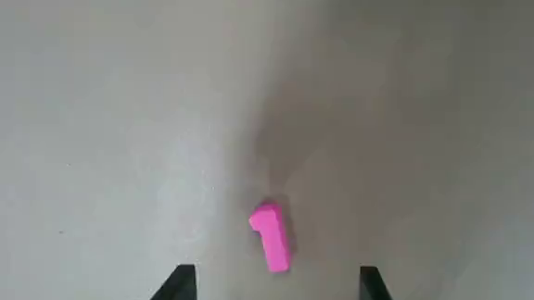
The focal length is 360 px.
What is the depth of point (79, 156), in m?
0.213
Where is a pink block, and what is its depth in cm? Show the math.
Location: (266, 220)
Endpoints: (263, 205), (277, 271)
Size in pixels = sqrt((277 - 263)^2 + (271 - 205)^2) = 67 px
Actual size: about 3.9 cm
Distance = focal length * actual size / size in pixels = 360 * 3.9 / 67 = 21.0 cm
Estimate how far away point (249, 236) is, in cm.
21.5
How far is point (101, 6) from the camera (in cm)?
19.5
